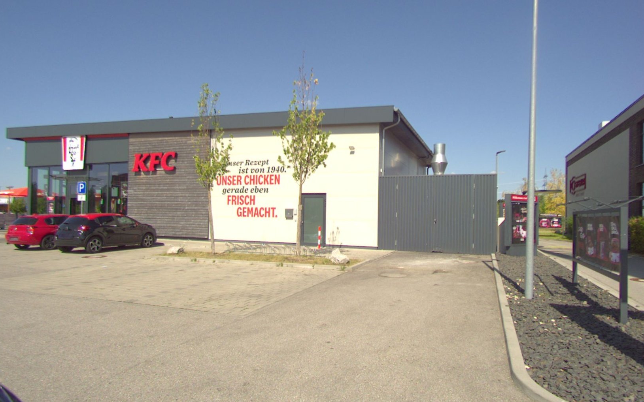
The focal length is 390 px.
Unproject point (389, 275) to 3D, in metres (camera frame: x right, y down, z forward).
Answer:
(1.67, 1.80, 9.70)

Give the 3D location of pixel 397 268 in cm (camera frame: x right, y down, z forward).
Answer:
(211, 183, 1094)

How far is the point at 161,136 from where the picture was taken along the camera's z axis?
823 inches

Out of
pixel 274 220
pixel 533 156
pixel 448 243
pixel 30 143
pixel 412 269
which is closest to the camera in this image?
pixel 533 156

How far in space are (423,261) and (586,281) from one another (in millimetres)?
4719

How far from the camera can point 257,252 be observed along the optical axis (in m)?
14.0

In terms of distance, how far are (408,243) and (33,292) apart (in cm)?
1223

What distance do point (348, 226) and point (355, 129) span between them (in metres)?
4.02

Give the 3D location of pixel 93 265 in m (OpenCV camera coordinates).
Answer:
(-6.75, 1.87, 11.72)

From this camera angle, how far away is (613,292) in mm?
7264

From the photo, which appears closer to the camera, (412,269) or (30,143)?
(412,269)

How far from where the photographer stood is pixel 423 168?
2807 cm

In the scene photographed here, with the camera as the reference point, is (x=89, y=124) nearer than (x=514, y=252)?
No

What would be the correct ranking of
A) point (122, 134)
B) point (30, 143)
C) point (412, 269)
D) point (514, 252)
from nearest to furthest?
point (412, 269)
point (514, 252)
point (122, 134)
point (30, 143)

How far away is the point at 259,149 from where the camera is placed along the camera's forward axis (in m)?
18.7

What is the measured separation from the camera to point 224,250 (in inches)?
610

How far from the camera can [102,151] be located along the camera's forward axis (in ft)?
74.1

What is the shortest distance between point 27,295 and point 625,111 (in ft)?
86.3

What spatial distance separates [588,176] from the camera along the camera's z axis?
28509 millimetres

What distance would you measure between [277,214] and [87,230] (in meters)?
7.49

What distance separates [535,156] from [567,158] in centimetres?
3440

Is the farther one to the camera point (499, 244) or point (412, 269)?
point (499, 244)

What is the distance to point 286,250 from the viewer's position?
1596 centimetres
